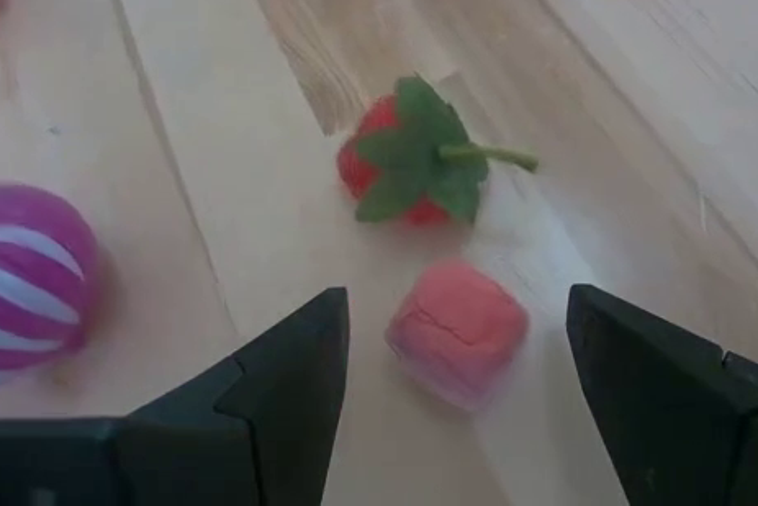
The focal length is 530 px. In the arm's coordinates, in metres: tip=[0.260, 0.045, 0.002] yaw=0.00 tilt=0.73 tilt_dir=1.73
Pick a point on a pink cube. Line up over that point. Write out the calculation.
Pink cube: pixel (457, 331)
Going straight down, the gripper lands at: (462, 305)
Offset right in the image ≈ -0.001 m
Offset up in the image ≈ -0.006 m
Image right, in the arm's axes = (cos(yaw), sin(yaw)) = (cos(0.00), sin(0.00)) = (1.000, 0.000)
Image up, in the arm's axes = (-sin(yaw), cos(yaw)) = (0.000, 1.000)
Move = offset right × image right + offset up × image up = -0.001 × (1.000, 0.000) + (-0.006) × (0.000, 1.000) = (-0.001, -0.006) m
Goal = tip + move = (0.260, 0.045) + (-0.001, -0.006) = (0.259, 0.039) m
Distance to move = √((-0.001)² + (-0.006)²) = 0.006 m
Lined up before moving (within 0.02 m)? 0.006 < 0.02, so yes
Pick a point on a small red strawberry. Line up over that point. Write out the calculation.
Small red strawberry: pixel (413, 167)
Going straight down, the gripper lands at: (462, 305)
Offset right in the image ≈ -0.009 m
Offset up in the image ≈ 0.030 m
Image right, in the arm's axes = (cos(yaw), sin(yaw)) = (cos(0.00), sin(0.00)) = (1.000, 0.000)
Image up, in the arm's axes = (-sin(yaw), cos(yaw)) = (0.000, 1.000)
Move = offset right × image right + offset up × image up = -0.009 × (1.000, 0.000) + 0.030 × (0.000, 1.000) = (-0.009, 0.030) m
Goal = tip + move = (0.260, 0.045) + (-0.009, 0.030) = (0.251, 0.075) m
Distance to move = √((-0.009)² + 0.030²) = 0.031 m
Lined up before moving (within 0.02 m)? 0.031 ≥ 0.02, so no
